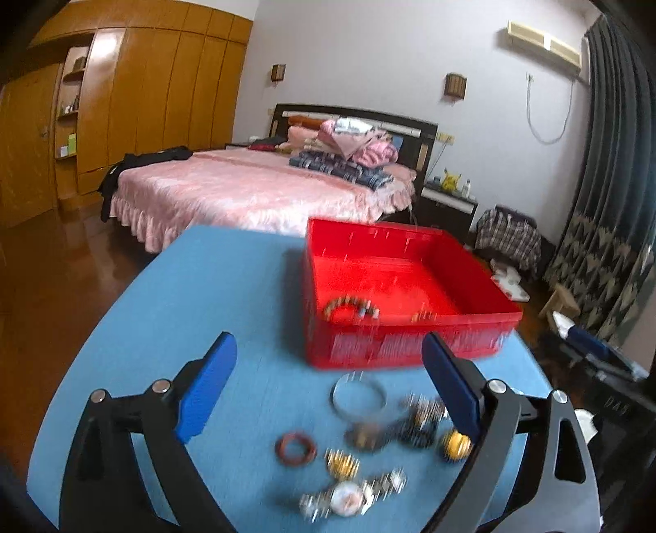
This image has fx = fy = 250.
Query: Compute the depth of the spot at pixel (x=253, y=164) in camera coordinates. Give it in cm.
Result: 142 cm
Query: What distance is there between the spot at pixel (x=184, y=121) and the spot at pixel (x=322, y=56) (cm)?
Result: 187 cm
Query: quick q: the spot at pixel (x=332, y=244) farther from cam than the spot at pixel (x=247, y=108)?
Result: nope
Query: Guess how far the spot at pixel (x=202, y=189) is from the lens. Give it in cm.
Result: 79 cm
